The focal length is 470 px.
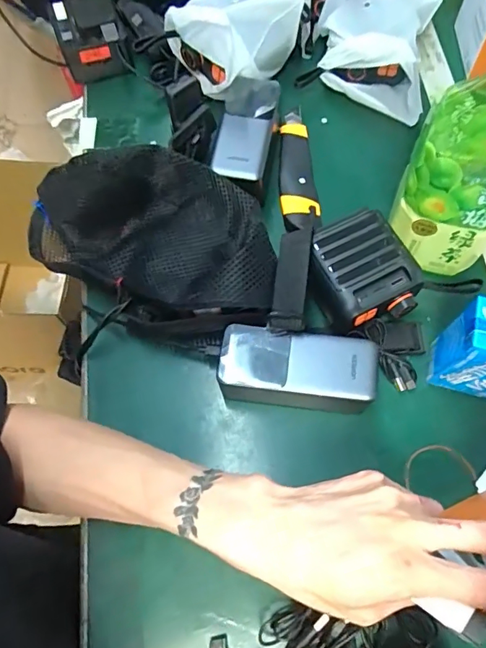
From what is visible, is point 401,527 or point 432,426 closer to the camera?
point 401,527

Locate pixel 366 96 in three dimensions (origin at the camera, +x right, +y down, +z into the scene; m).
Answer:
(0.143, -0.261, 0.531)

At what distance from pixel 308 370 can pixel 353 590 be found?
6.49 inches

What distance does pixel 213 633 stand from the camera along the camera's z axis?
0.358m

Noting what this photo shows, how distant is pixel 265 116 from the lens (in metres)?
0.473

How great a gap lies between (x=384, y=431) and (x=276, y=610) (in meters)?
0.170

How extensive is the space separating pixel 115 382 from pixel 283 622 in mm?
250

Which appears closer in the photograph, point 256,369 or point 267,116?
point 256,369

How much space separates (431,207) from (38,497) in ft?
1.201

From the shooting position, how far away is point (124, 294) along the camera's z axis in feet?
1.422

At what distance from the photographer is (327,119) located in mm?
545

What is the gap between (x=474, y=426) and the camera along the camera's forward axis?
39.4 centimetres

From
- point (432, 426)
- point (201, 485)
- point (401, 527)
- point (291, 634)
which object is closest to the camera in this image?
point (401, 527)

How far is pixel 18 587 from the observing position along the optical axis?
30.9 centimetres

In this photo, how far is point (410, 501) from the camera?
28.2 centimetres

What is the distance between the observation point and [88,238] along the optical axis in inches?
17.90

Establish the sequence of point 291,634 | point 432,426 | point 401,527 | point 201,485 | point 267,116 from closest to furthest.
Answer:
1. point 401,527
2. point 201,485
3. point 291,634
4. point 432,426
5. point 267,116

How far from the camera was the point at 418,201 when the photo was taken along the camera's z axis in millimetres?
367

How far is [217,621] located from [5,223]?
1038 mm

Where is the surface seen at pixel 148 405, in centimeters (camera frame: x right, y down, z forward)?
(-8.4, 7.5, 43.8)

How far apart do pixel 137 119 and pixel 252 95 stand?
0.146 meters

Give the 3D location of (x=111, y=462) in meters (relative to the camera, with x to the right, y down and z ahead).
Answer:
(-0.089, 0.097, 0.334)

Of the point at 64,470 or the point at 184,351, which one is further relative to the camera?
the point at 184,351
